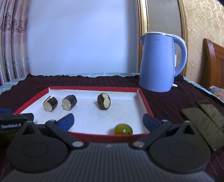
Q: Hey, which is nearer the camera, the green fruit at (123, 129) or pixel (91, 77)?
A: The green fruit at (123, 129).
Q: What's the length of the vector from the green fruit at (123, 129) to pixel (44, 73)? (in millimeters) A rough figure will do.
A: 1115 millimeters.
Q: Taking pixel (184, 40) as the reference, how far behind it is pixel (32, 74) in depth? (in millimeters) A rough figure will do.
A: 441 millimeters.
